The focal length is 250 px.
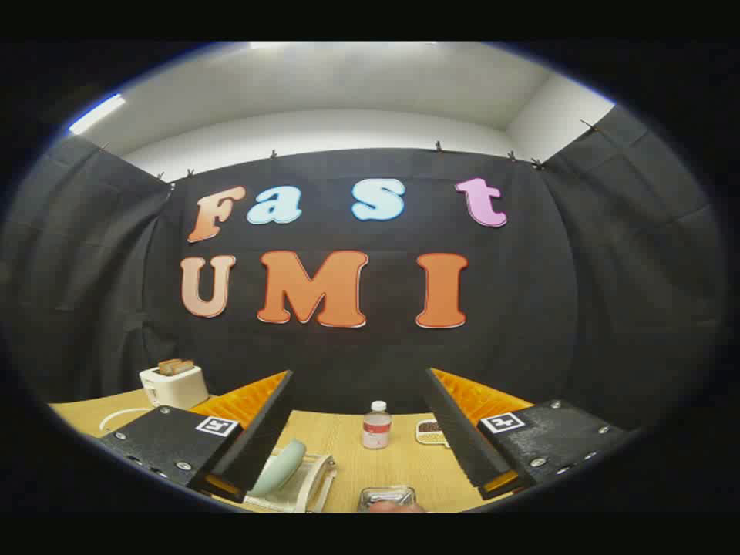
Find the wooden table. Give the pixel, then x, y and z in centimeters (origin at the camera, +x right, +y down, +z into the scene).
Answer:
[345,447], at (-5.1, 47.9, 48.6)

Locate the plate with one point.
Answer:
(278, 467)

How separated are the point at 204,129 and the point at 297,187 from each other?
1.469 metres

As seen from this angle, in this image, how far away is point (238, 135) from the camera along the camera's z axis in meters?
1.327

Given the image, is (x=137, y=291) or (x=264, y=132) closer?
(x=137, y=291)

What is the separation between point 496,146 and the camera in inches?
58.88

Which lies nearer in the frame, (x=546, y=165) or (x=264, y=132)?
(x=546, y=165)

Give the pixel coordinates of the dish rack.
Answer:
(307, 489)

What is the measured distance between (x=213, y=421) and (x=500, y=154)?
6.787 ft

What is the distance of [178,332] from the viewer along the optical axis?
811mm

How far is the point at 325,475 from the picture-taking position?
1.118ft

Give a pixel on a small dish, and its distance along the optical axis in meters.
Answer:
(430,432), 0.536 meters

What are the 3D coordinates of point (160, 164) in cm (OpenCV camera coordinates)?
(-156.6, -103.2, 122.9)

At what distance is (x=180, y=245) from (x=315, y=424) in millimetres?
967

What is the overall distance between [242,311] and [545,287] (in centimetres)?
110.7

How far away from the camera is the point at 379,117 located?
1.458m

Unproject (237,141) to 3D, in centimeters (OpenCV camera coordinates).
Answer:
(-88.0, -108.7, 131.1)

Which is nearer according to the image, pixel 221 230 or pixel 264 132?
pixel 221 230

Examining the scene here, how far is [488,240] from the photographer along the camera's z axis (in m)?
0.822

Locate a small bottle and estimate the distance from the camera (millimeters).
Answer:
[377,425], 445 millimeters

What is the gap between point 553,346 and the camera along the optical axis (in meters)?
0.725

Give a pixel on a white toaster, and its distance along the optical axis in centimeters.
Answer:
[174, 383], 46.8 centimeters

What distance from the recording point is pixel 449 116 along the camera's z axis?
1.545 metres
